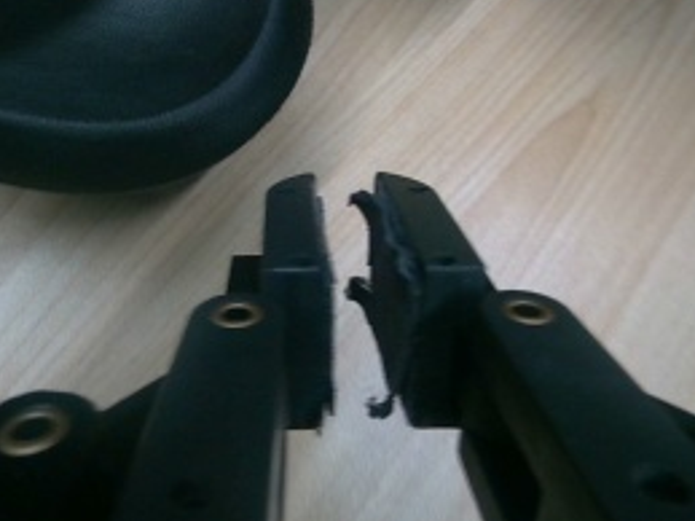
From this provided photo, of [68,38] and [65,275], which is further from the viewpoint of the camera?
[65,275]

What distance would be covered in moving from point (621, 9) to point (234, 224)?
0.137 m

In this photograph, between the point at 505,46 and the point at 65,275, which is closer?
the point at 65,275

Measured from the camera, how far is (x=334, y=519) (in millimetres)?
129

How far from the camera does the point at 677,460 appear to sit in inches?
2.17

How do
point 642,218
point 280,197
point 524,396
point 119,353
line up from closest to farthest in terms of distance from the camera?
point 524,396, point 280,197, point 119,353, point 642,218

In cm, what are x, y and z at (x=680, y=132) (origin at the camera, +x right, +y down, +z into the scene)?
(9.7, -3.8, 17.6)

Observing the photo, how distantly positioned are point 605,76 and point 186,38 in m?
0.125

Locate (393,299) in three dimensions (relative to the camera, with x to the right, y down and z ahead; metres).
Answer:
(0.007, 0.006, 0.089)

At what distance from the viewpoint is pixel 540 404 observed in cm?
6.1

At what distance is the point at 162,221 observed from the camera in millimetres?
134

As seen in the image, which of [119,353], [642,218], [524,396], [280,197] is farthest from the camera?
[642,218]

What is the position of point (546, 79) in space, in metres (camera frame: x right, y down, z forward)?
(0.056, -0.052, 0.169)

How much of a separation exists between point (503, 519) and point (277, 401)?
3.2 cm

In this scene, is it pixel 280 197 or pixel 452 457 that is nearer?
pixel 280 197

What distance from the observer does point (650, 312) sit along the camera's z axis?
159 millimetres

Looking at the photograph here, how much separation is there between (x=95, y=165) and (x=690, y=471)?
9.8 cm

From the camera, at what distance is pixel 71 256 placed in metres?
0.127

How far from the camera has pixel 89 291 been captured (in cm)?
12.6

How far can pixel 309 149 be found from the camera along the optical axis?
0.147 meters

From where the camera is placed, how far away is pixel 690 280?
165 mm

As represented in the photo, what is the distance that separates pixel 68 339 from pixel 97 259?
0.019m

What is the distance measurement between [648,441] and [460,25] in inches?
5.41
